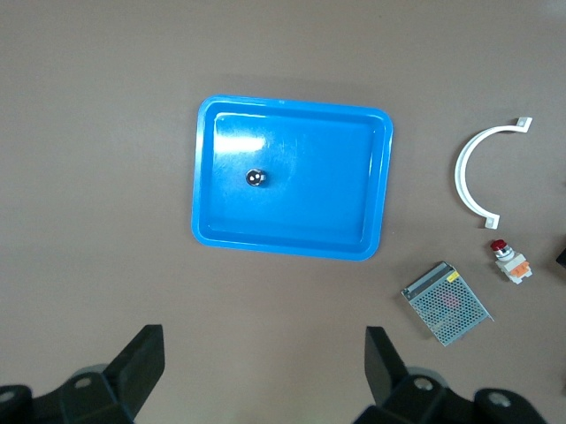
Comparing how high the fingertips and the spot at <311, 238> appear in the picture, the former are lower.
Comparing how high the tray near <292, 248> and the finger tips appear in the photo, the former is higher.
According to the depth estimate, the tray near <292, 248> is 611 mm from the camera.
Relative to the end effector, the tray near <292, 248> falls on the right.
